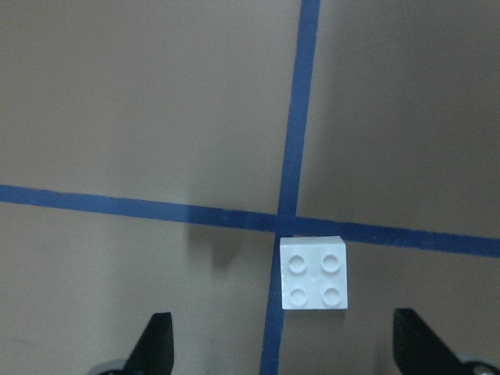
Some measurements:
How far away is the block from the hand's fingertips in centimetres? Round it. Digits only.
3
